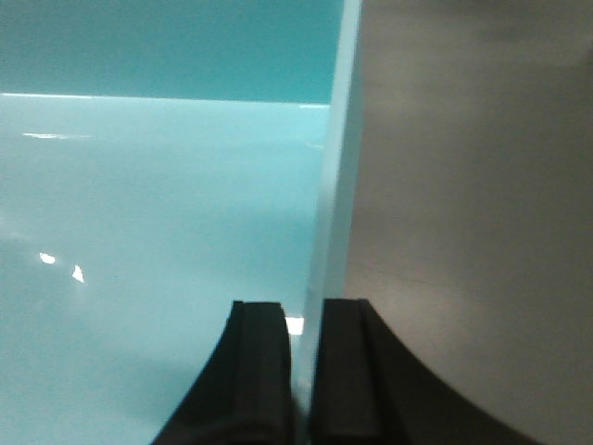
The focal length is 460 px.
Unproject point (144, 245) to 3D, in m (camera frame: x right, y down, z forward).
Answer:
(-0.071, 0.017, 0.214)

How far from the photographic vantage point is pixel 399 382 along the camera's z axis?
81 millimetres

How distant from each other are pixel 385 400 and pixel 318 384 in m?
0.012

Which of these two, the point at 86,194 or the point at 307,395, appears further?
the point at 86,194

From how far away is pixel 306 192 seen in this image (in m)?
0.213

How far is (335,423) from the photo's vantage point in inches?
2.76

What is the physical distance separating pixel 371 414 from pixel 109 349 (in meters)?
0.161

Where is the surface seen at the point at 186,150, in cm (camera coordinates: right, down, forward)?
(-5.3, -2.9, 22.3)

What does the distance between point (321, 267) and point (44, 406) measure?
0.493 feet

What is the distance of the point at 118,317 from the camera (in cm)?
20.6

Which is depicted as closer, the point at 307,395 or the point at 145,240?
the point at 307,395

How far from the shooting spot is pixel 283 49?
0.196 m

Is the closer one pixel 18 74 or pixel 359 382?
pixel 359 382

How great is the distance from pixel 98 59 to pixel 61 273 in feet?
0.335

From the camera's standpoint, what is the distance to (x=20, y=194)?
228 mm

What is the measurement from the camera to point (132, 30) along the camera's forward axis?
200mm

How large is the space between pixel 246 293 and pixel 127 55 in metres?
0.122

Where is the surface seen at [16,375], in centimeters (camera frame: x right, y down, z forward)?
(-12.2, 7.3, 20.2)

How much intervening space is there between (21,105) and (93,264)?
0.323 ft

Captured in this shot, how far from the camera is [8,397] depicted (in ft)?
0.649

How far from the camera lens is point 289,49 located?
0.641 feet
